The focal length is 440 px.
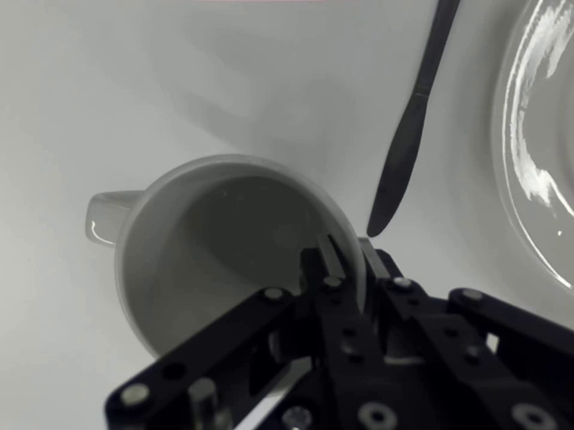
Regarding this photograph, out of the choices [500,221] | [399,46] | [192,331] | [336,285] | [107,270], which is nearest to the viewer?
[336,285]

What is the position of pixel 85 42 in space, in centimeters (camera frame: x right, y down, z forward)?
(-12.0, -10.3, 25.7)

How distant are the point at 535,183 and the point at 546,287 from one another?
0.241ft

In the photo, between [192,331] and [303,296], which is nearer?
[303,296]

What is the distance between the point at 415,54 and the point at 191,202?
0.150m

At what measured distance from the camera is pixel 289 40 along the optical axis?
0.824 feet

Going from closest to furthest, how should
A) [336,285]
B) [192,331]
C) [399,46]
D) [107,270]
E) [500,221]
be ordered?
[336,285] → [192,331] → [399,46] → [500,221] → [107,270]

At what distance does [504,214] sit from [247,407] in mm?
219

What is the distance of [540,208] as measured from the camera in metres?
0.254

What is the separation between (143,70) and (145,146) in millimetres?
45

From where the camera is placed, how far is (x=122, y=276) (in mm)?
180

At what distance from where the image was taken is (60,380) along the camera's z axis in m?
0.320

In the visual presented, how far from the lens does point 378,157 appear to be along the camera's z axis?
0.265 m

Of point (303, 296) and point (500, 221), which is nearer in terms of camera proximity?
point (303, 296)

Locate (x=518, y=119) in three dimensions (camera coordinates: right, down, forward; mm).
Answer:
(124, -51, 242)

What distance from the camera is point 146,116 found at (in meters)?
0.266

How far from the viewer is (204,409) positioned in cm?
8.6

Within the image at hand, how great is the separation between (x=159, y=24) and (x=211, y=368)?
0.222 m

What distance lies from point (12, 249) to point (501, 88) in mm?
321

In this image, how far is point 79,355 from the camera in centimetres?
31.3

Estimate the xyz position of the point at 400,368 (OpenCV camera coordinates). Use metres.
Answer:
(0.025, 0.034, 0.098)

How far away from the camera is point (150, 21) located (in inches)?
9.92
